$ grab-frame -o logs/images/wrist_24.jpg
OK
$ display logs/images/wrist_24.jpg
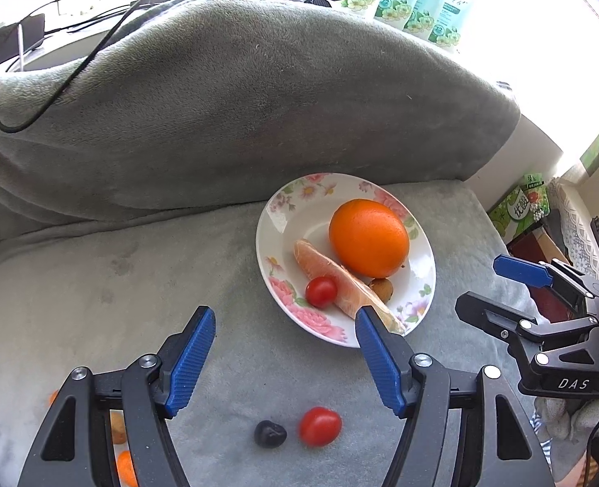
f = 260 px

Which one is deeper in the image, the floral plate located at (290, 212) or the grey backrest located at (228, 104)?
I'd go with the floral plate.
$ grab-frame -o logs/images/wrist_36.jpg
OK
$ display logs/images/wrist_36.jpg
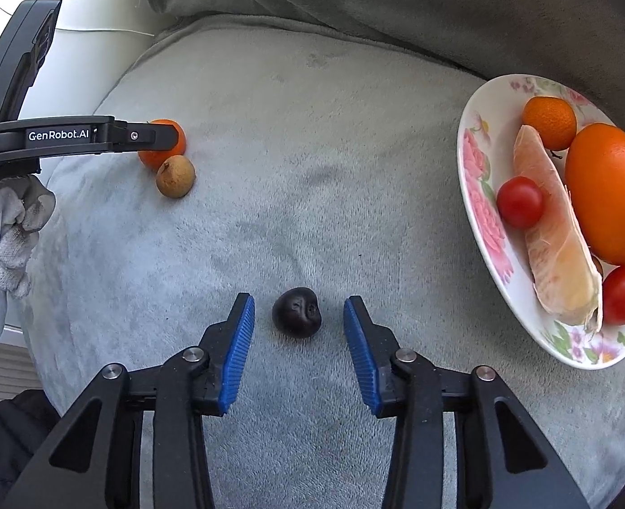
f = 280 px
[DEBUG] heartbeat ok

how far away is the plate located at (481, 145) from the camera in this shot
11.6 cm from the camera.
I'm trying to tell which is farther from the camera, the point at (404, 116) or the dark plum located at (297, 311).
Probably the point at (404, 116).
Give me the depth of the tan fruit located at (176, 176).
About 15.7 cm from the camera.
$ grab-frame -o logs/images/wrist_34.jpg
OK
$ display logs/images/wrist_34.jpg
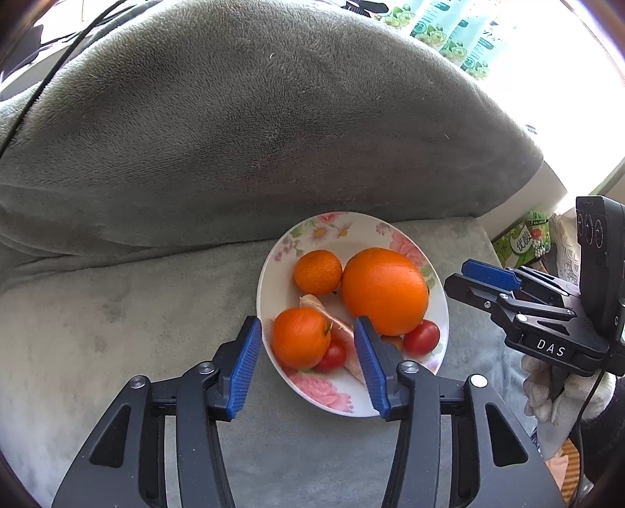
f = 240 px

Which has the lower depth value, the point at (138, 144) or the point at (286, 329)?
It looks like the point at (138, 144) is nearer.
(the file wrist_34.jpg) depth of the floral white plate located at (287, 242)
19.3 cm, roughly.
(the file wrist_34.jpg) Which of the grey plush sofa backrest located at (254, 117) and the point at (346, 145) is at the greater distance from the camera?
The point at (346, 145) is the more distant one.
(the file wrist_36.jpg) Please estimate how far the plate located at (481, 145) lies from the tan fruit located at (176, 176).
The distance is about 18.0 cm.
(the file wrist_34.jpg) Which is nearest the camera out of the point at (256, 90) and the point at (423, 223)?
The point at (256, 90).
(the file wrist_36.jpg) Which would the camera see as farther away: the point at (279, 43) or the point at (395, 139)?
It would be the point at (279, 43).
